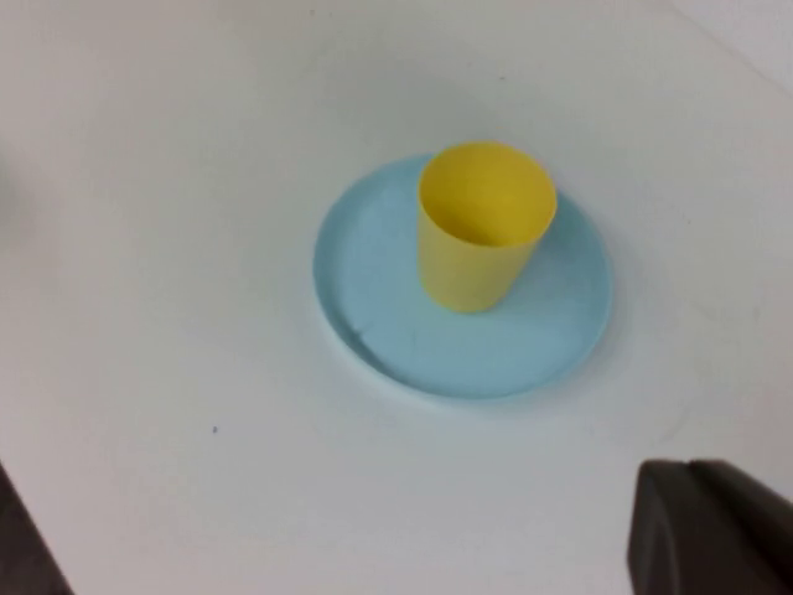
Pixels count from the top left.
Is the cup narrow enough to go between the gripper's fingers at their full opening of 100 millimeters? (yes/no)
Yes
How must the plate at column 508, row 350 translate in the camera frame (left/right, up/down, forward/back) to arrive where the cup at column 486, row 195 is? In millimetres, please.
13 millimeters left, 91 millimeters up and 2 millimeters back
